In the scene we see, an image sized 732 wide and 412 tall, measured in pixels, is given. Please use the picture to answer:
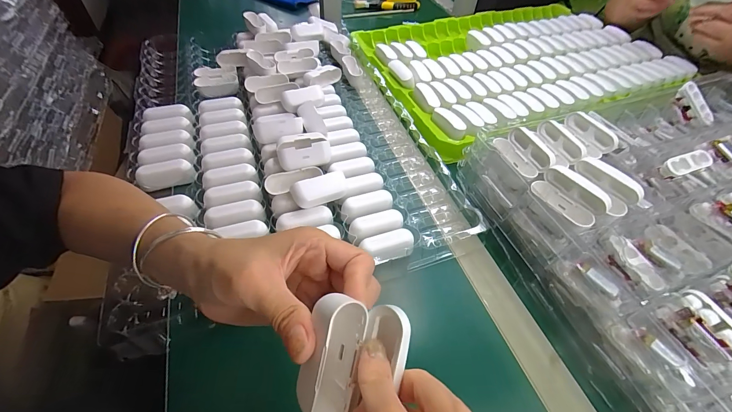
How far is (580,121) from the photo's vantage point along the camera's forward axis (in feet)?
1.26

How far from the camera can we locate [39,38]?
2.545 feet

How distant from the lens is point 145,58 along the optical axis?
0.56 metres

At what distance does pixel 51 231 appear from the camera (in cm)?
26.0

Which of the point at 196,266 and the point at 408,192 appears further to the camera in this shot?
the point at 408,192

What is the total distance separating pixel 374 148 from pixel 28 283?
889 mm

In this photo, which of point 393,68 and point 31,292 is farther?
point 31,292

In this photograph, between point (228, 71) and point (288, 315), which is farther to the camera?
point (228, 71)

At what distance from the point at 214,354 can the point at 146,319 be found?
0.252ft

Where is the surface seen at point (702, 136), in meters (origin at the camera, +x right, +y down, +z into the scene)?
(0.421, -0.087, 0.402)

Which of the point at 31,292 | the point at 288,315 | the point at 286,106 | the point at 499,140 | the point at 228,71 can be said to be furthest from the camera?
the point at 31,292

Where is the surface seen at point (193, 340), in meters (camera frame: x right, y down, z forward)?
(-0.159, 0.124, 0.297)

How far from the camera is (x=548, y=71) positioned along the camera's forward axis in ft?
1.89

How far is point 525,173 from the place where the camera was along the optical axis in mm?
350

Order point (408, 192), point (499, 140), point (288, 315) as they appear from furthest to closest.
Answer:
point (408, 192), point (499, 140), point (288, 315)

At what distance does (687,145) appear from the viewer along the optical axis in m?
0.40

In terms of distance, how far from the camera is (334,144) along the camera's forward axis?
0.44 meters

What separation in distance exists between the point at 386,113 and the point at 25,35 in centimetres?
86.5

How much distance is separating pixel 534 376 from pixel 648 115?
0.39 metres

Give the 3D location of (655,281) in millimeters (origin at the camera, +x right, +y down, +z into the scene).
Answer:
(274, 72, 304)

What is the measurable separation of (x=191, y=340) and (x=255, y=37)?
52.0 centimetres

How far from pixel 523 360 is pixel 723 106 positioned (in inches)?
19.42

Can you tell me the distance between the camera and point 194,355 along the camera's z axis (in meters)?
0.29
